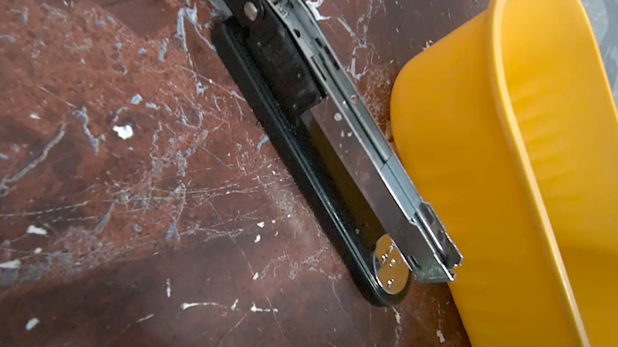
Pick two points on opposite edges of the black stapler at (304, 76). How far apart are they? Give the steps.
Physical span ≈ 4.0 cm
Opposite edges: (251, 108), (336, 58)
Apparent span = sqrt((336 - 251)^2 + (108 - 58)^2) = 99 px
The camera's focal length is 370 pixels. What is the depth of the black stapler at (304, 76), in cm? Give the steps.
Distance from the camera = focal length * physical span / apparent span = 370 * 4.0 / 99 = 14.9 cm
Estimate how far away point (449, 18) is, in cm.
27.5
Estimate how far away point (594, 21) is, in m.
0.53
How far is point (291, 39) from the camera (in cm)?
14.3
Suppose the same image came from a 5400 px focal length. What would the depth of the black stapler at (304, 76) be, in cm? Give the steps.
Distance from the camera = focal length * physical span / apparent span = 5400 * 4.0 / 99 = 218.2 cm
